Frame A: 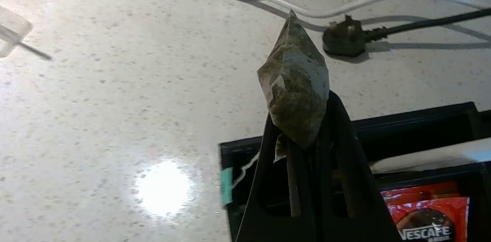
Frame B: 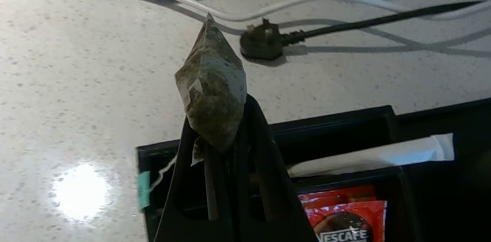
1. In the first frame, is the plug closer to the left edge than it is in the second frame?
No
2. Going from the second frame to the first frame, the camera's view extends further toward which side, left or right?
Left
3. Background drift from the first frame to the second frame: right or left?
Left
